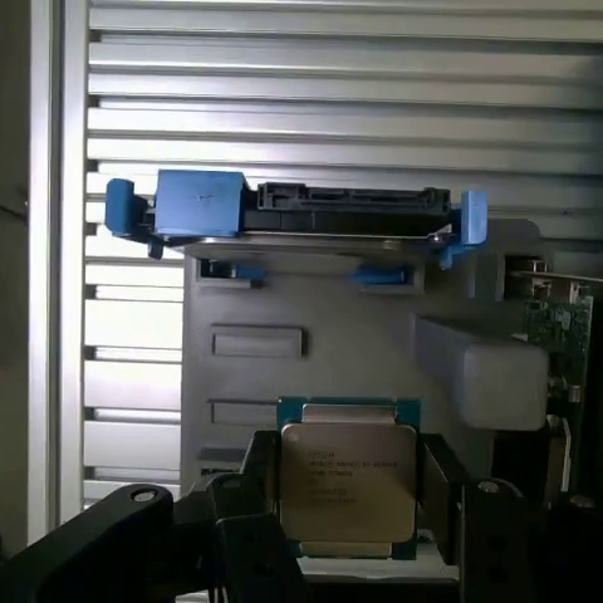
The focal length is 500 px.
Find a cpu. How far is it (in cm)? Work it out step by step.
Pixel: (347, 484)
Opposite edges: (347, 555), (348, 398)
Span in pixels = √((348 - 347)² + (555 - 398)²) = 157 px
Real span ≈ 4.4 cm
Distance = focal length · real span / span in pixels = 500 · 4.4 / 157 = 14.0 cm
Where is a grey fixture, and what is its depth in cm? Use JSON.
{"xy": [383, 309], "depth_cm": 30.3}
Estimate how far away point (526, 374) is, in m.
0.17
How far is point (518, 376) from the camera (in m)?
0.17
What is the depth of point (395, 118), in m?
0.30
